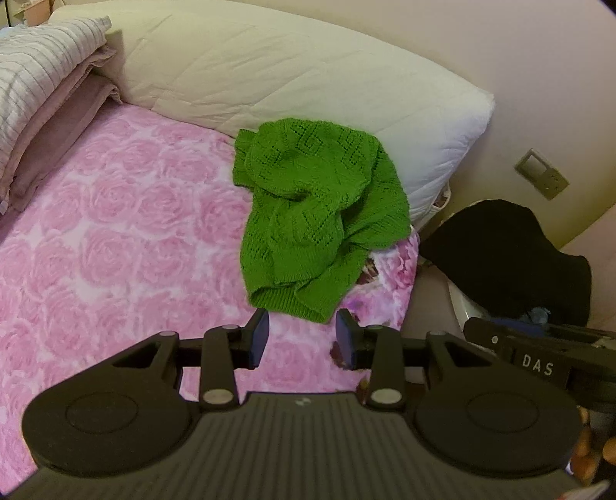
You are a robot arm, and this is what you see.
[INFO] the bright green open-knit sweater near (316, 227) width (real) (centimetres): 29.8
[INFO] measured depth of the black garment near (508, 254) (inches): 18.7
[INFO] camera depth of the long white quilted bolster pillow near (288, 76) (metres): 0.460
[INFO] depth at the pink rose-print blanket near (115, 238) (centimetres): 45.4
